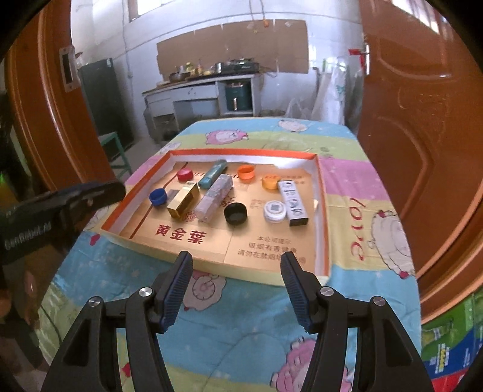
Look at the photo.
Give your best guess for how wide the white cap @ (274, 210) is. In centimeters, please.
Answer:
2.9 centimeters
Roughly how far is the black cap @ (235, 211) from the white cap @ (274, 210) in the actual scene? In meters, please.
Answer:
0.052 meters
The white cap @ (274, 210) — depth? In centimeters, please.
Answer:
23.3 centimeters
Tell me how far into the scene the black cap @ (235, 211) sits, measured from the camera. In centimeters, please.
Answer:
25.0 centimeters
